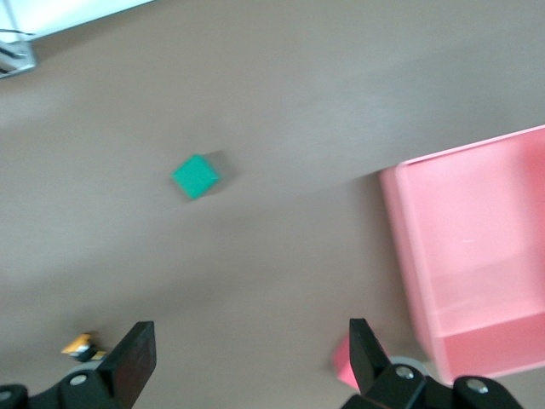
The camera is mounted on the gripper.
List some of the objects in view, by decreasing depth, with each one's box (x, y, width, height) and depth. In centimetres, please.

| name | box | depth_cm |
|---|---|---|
| orange and black toy | [61, 332, 45, 30] | 53.3 |
| pink plastic bin | [381, 125, 164, 257] | 53.1 |
| teal cube | [171, 154, 50, 45] | 48.0 |

